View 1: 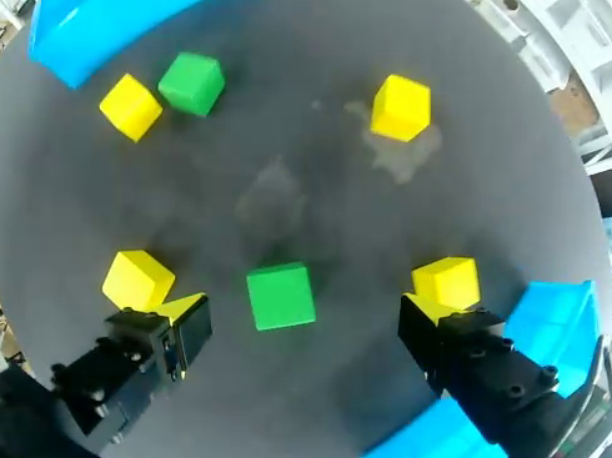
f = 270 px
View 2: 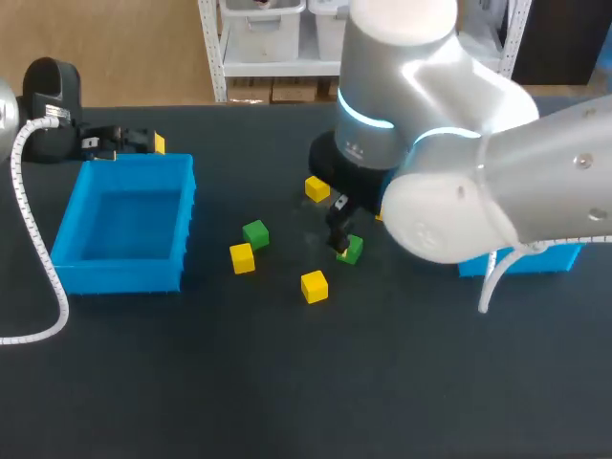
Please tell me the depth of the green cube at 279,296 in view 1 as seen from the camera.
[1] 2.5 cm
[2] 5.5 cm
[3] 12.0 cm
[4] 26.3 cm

[3]

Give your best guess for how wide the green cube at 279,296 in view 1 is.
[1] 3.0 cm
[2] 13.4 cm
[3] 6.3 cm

[1]

